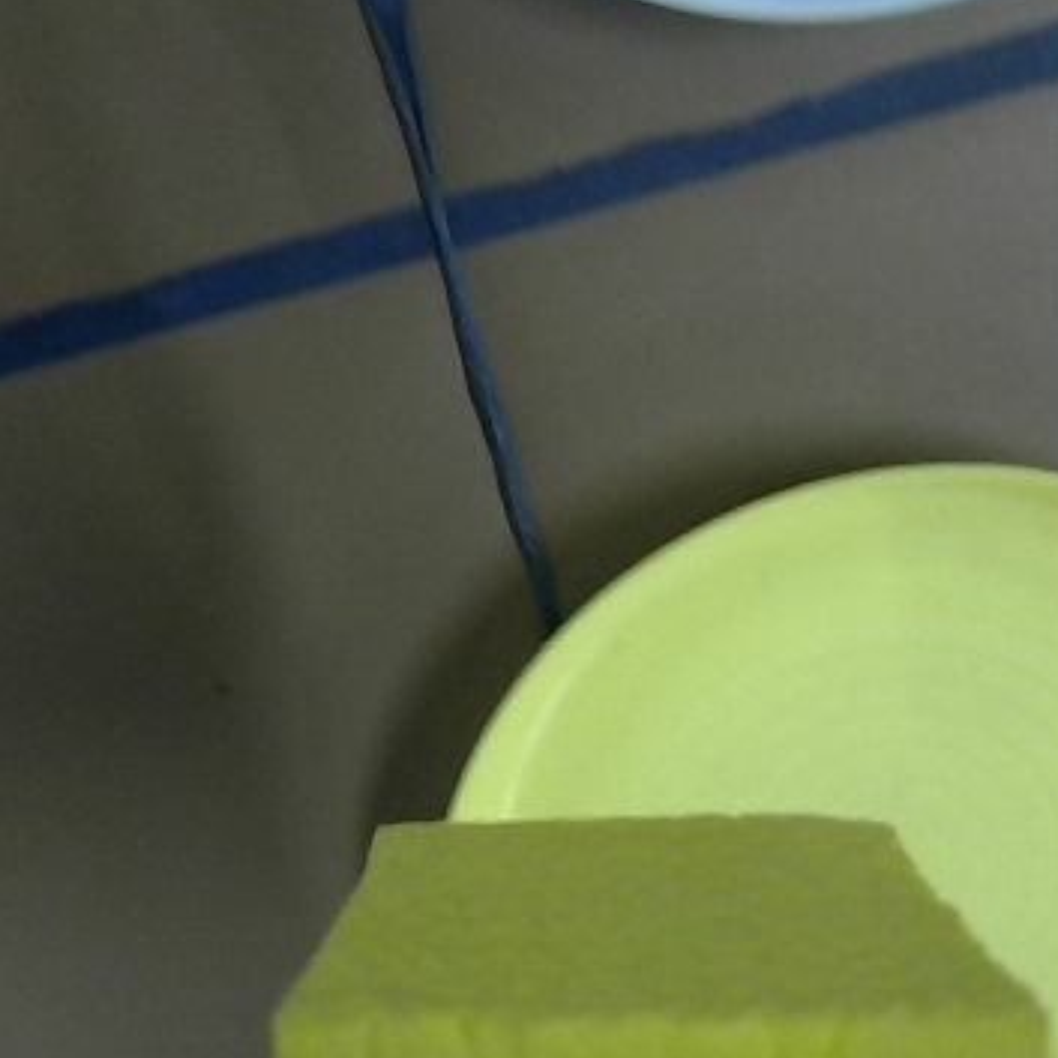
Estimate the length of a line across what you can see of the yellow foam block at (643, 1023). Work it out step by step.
Real size ≈ 5.9 cm
Edge pixels: (277, 1023), (1044, 1023)
Size in the image = 1044 − 277 = 767 px
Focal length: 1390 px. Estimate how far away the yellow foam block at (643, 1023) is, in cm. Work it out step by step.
Depth = focal length × real size / size in the image = 1390 × 5.9 / 767 = 10.7 cm
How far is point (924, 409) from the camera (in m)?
0.268
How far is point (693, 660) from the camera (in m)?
0.277
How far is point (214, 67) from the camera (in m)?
0.246
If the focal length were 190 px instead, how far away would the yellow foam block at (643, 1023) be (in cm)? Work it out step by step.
Depth = focal length × real size / size in the image = 190 × 5.9 / 767 = 1.5 cm
